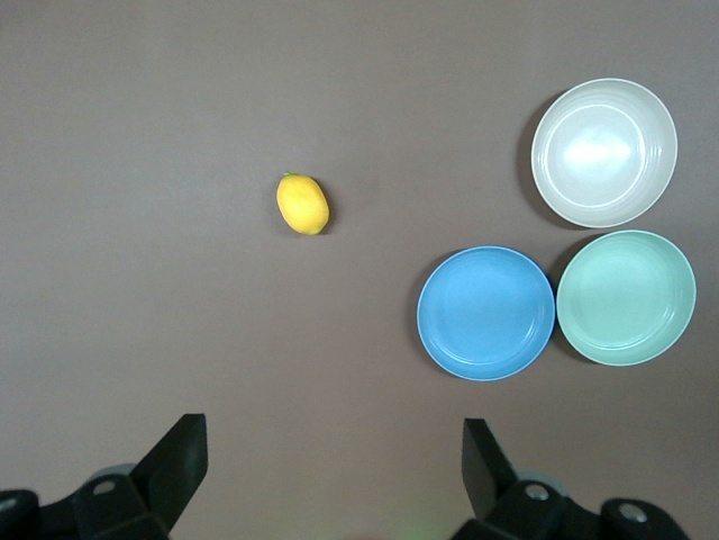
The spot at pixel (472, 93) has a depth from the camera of 60.2 cm.
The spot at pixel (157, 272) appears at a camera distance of 64.6 cm.
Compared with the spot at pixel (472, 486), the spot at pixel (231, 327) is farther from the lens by 52.0 cm.
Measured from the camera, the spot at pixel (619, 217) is 60.7 cm away.
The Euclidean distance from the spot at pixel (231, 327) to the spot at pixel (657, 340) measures 62.9 cm.
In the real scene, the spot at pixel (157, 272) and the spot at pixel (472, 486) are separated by 61.7 cm, point to point.
